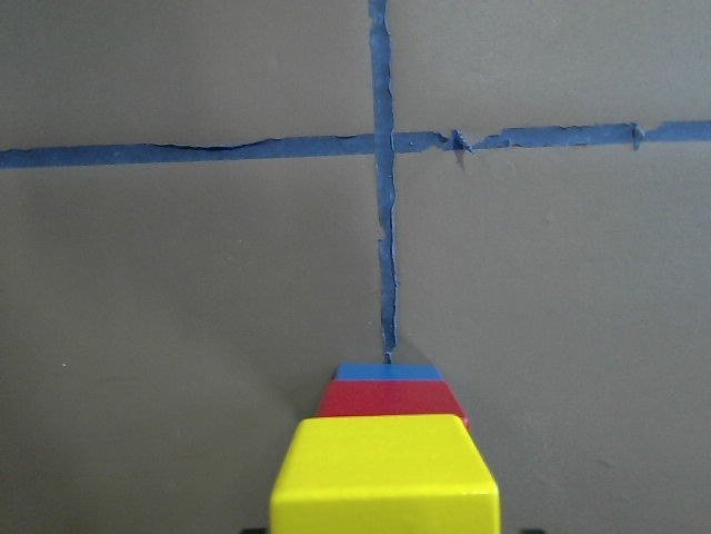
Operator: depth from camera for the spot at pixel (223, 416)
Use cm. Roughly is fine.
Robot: around 27 centimetres
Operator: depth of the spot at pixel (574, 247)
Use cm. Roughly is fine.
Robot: around 26 centimetres
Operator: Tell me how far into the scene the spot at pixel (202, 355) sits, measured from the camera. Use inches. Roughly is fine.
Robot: around 11 inches
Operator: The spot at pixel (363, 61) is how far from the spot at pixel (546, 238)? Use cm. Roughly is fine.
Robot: around 13 centimetres
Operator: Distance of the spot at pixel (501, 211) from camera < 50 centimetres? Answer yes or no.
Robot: yes
